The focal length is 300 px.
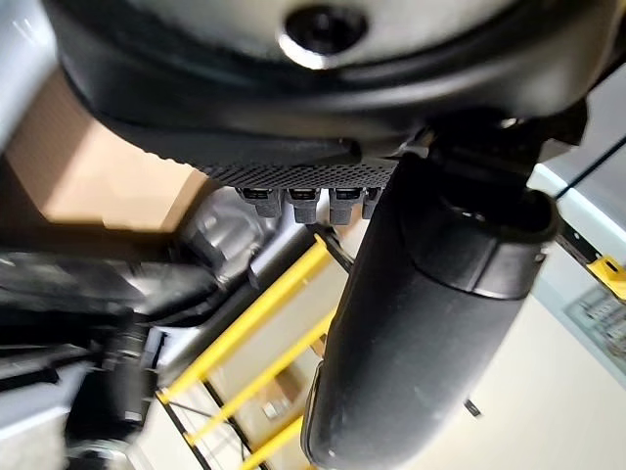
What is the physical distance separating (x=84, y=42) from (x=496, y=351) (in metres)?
0.100

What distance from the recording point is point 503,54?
1.71 inches

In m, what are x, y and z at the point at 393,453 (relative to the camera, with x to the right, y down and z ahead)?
(0.019, 0.058, 0.085)

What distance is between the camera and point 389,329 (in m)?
0.065

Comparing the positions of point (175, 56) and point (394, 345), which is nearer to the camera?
point (175, 56)

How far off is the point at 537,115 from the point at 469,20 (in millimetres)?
21

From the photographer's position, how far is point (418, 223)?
0.190ft

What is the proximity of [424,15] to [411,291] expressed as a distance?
4.7 centimetres

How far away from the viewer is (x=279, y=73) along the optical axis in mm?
46

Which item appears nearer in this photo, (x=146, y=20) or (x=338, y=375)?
(x=146, y=20)

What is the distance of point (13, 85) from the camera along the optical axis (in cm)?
20.9

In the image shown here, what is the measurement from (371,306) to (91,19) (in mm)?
72

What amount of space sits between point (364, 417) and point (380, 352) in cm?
2.3

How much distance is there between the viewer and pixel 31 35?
0.202 meters

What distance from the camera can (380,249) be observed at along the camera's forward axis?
0.065m

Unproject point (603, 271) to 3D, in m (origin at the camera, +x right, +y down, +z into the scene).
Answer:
(0.542, 0.041, 0.581)

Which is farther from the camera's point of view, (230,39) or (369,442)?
(369,442)

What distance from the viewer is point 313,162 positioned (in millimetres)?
63

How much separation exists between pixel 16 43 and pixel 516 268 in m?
0.334

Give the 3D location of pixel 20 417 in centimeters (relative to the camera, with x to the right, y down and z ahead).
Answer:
(-39.4, 21.2, 36.7)

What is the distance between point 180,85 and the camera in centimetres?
4.8
